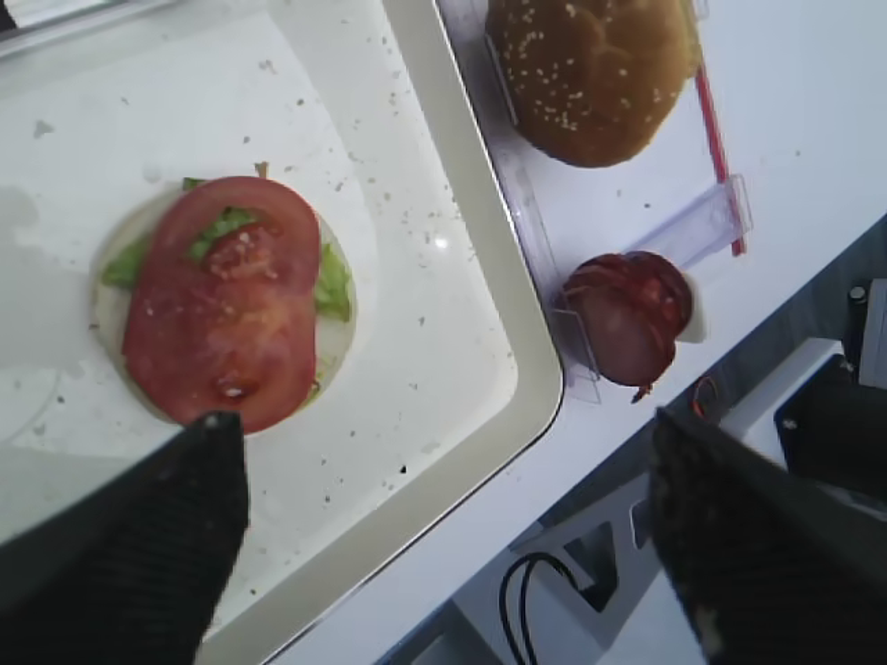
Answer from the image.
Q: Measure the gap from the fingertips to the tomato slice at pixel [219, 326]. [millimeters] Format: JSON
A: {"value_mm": 139}
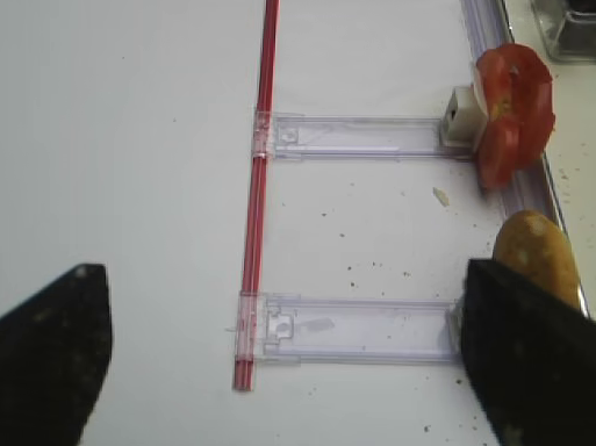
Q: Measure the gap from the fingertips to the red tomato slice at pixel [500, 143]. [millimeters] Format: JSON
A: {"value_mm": 259}
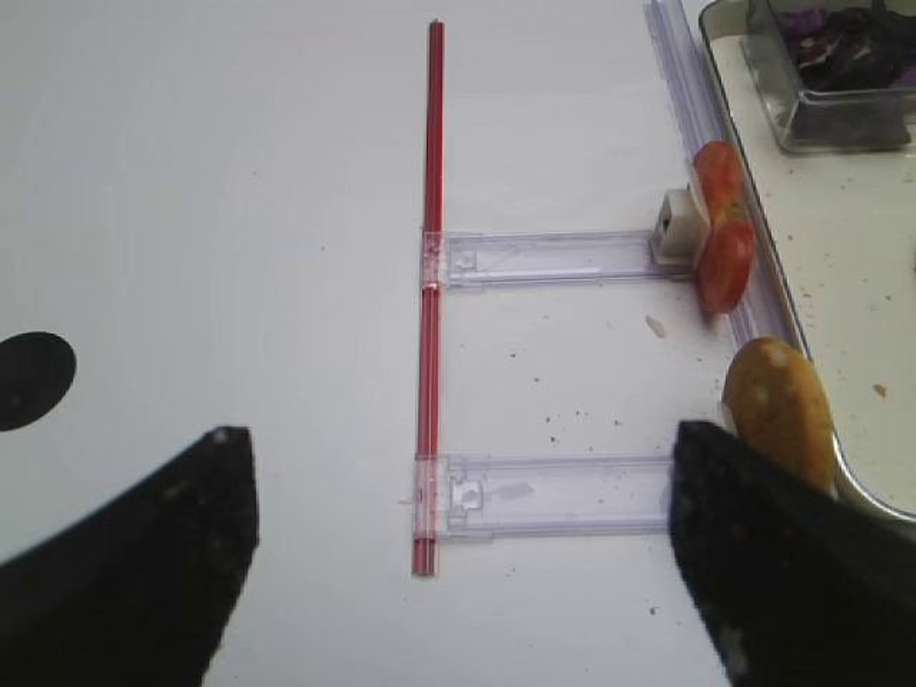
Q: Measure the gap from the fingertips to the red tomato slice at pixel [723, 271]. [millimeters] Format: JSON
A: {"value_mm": 263}
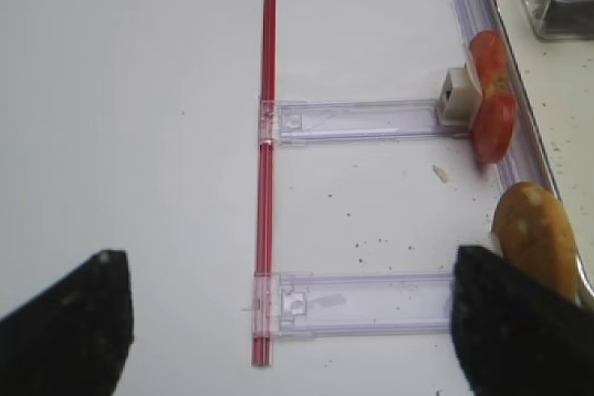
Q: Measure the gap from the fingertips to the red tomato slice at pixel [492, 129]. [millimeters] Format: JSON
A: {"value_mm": 263}
